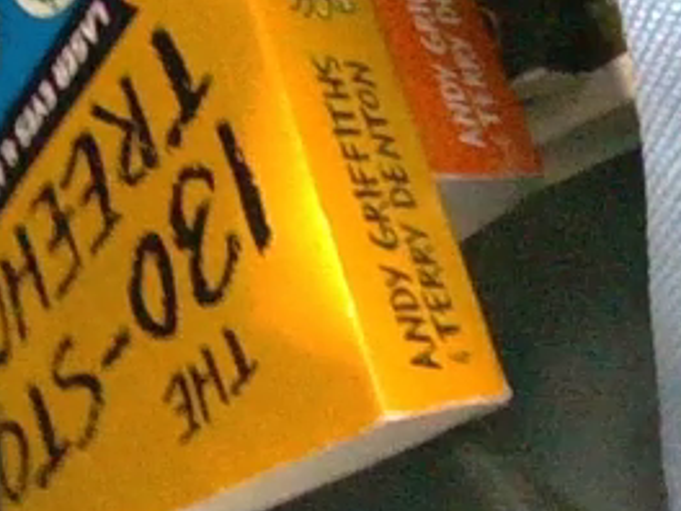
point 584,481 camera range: 18.1 cm
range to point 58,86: 16.2 cm
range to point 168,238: 14.4 cm
